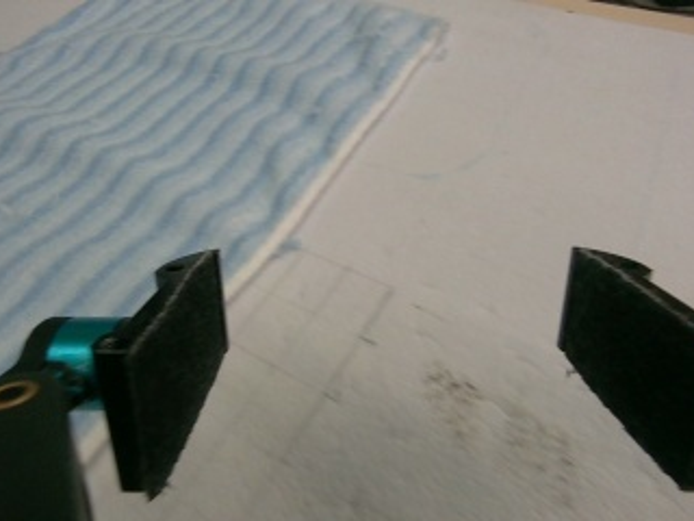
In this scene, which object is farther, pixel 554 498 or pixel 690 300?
pixel 690 300

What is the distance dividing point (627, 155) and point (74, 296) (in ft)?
0.813

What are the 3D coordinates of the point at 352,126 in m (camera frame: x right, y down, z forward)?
(0.003, -0.069, 0.243)

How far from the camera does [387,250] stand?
189 mm

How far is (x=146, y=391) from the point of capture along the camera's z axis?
0.222 feet

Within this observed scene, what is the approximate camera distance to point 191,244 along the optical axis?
196mm

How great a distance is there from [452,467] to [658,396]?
74 millimetres

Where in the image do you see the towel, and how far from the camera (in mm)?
(103, 153), 239 mm

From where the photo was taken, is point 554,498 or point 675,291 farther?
point 675,291

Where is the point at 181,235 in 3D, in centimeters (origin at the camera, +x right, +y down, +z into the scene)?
(-7.0, -1.1, 19.9)

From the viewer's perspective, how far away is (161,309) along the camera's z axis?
0.075 meters

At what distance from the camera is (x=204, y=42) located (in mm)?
311

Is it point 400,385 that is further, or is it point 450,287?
point 450,287

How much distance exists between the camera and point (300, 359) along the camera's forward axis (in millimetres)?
160

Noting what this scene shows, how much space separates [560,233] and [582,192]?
1.13 inches

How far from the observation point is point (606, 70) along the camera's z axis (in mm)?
267

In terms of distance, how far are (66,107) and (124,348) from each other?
259 millimetres

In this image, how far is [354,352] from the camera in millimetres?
161
